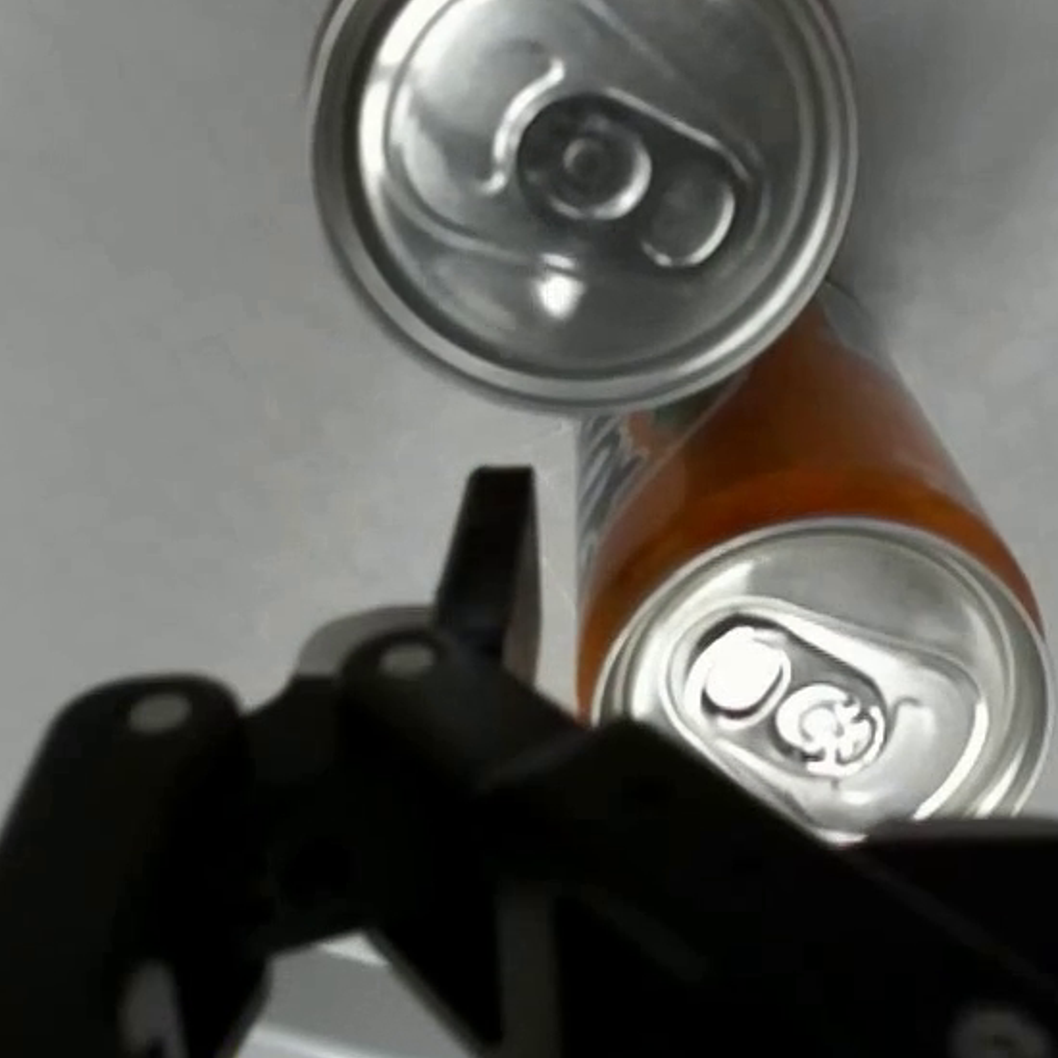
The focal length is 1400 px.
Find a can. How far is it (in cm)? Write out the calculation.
Position in the image: (583, 72)
Edge pixels: (314, 149), (854, 118)
Size in the image = √((854 − 314)² + (149 − 118)²) = 541 px
Actual size ≈ 5.3 cm
Distance = focal length × actual size ÷ size in the image = 1400 × 5.3 ÷ 541 = 13.7 cm
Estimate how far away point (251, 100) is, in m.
0.236
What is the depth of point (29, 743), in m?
0.276
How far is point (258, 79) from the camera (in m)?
0.235
